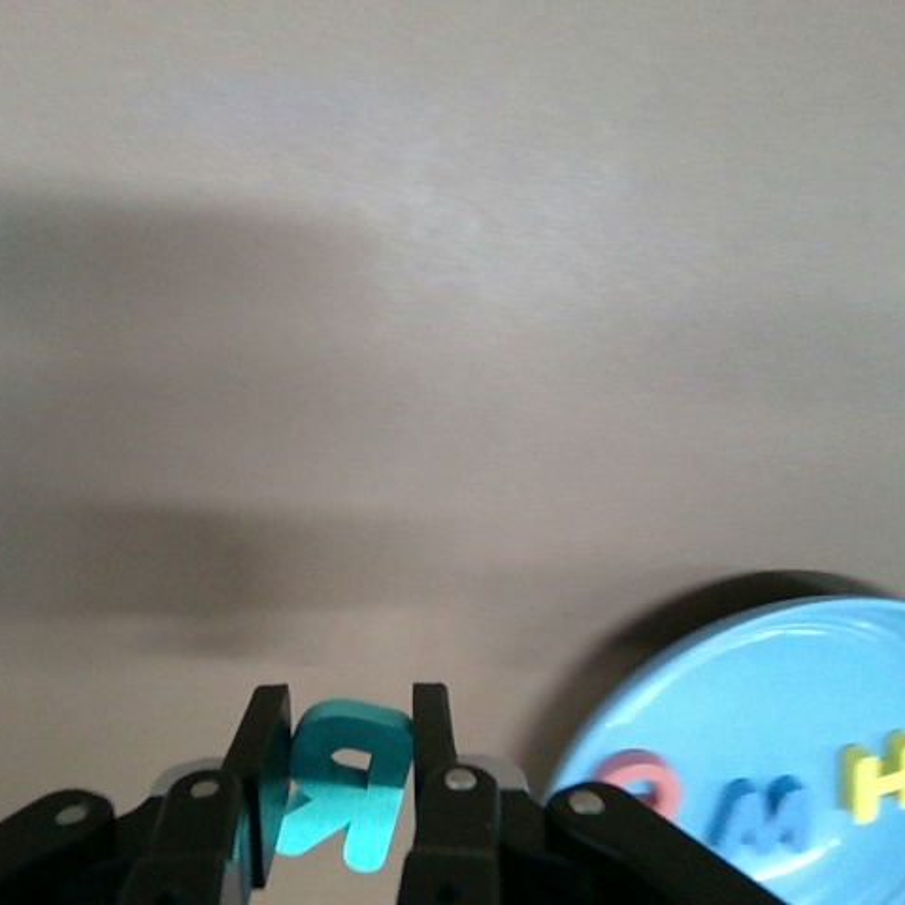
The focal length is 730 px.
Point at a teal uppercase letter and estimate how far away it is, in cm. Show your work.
Position in the image: (353, 800)
Endpoints: (292, 771), (402, 796)
Size in the image = √((402 − 292)² + (796 − 771)²) = 113 px
True size ≈ 2.3 cm
Distance = focal length × true size / size in the image = 730 × 2.3 / 113 = 14.9 cm
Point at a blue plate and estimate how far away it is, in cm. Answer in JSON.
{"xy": [815, 736], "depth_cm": 27.7}
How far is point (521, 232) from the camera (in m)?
0.21
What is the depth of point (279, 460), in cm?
22.5
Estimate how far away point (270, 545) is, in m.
0.23
